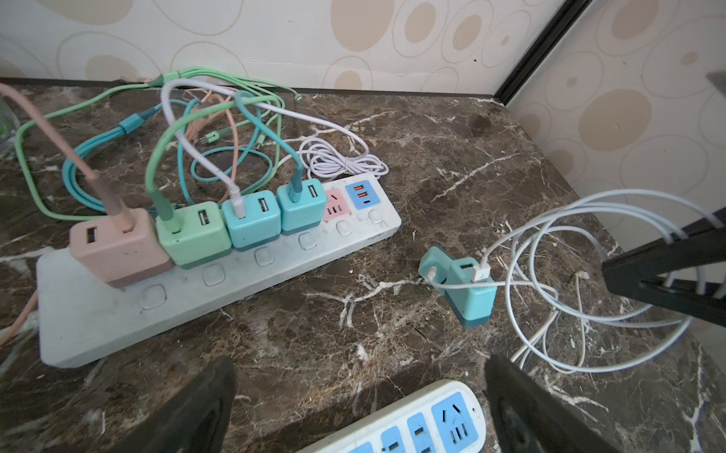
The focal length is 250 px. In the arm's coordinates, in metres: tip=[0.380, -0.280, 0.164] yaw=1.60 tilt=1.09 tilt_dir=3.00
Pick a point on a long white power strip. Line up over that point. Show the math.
Long white power strip: at (220, 285)
Spot straight below the gripper: (307, 391)
Error right in the image ≈ -0.083 m
Error up in the image ≈ 0.066 m
Image right, in the arm's axes = (cos(yaw), sin(yaw)) = (cos(1.60), sin(1.60)) = (-0.029, 1.000)
Image up, in the arm's axes = (-sin(yaw), cos(yaw)) = (-1.000, -0.029)
Move = error right × image right + error up × image up = -0.083 × (-0.029, 1.000) + 0.066 × (-1.000, -0.029) = (-0.064, -0.085) m
Goal = tip + move = (0.380, -0.280) + (-0.064, -0.085) = (0.316, -0.365) m
Length of the move = √((-0.064)² + (-0.085)²) = 0.106 m
Lined up before the move (within 0.02 m)? 0.106 ≥ 0.02, so no
